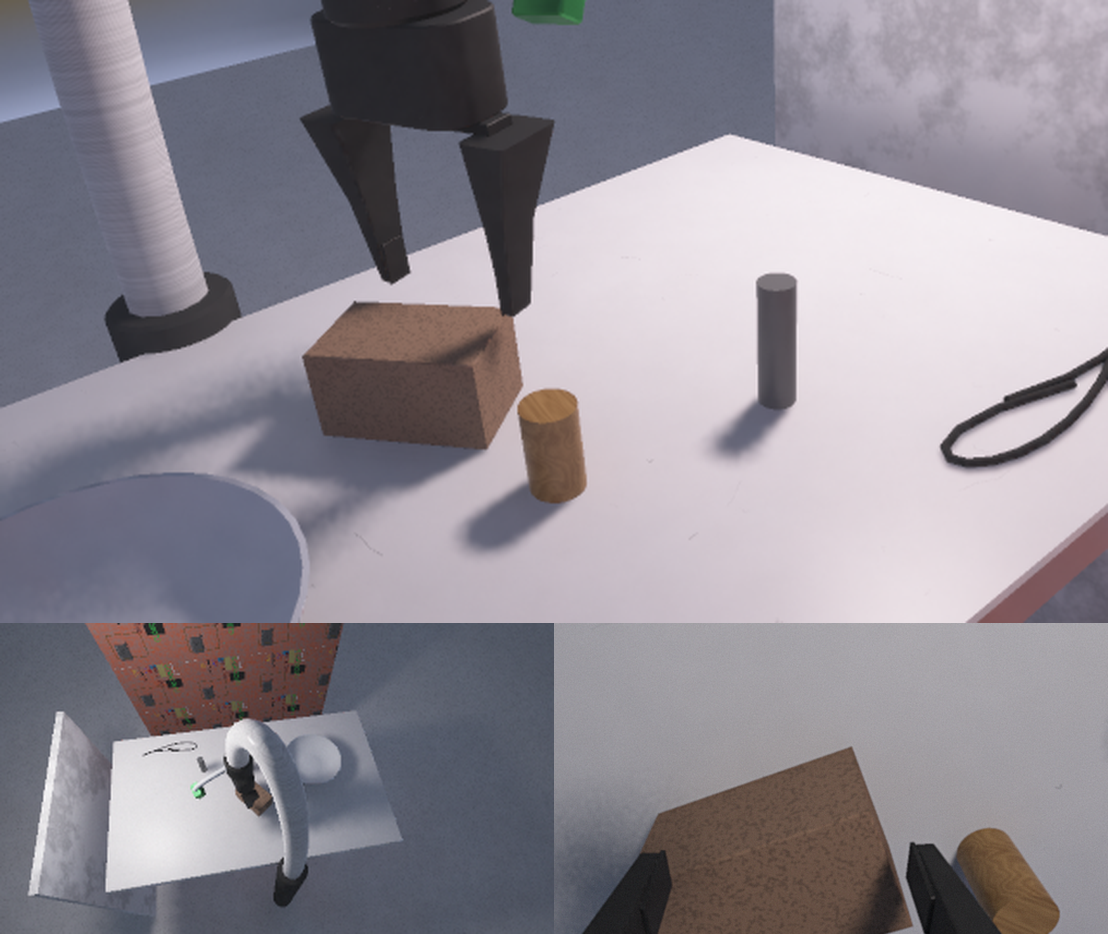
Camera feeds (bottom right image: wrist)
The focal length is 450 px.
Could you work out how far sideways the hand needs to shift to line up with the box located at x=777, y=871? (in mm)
left 5 mm
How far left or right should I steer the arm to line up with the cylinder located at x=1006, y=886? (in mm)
right 96 mm
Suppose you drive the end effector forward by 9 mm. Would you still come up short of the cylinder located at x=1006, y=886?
yes
